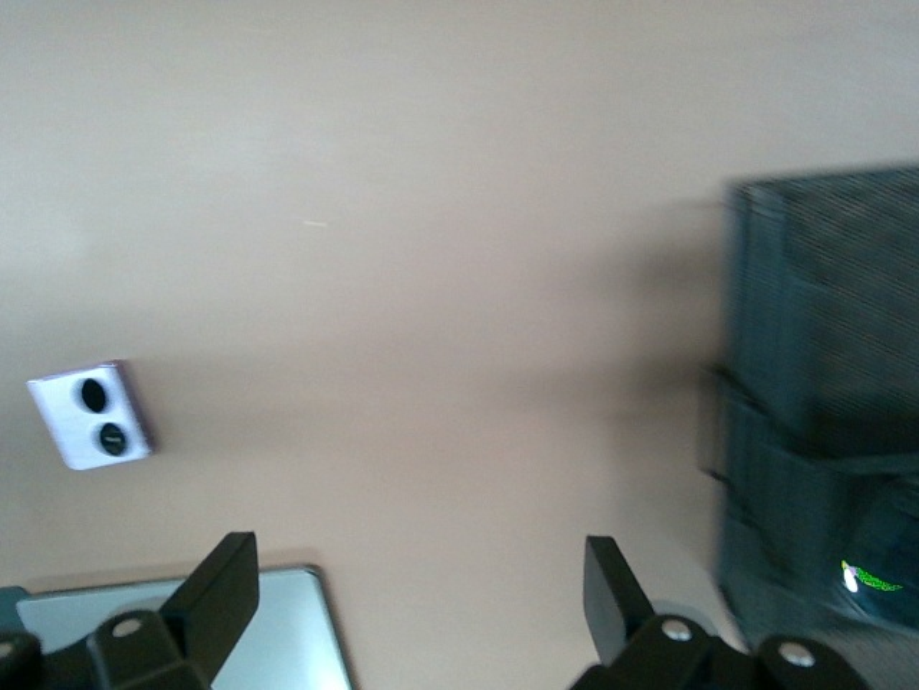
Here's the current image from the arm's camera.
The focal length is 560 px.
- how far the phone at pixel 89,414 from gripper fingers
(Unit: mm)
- About 432 mm.
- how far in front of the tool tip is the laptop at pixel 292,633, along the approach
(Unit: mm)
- About 326 mm.
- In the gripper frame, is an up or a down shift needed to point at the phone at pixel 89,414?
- Down.
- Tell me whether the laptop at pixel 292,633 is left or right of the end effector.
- Left.
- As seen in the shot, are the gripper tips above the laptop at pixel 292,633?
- Yes.
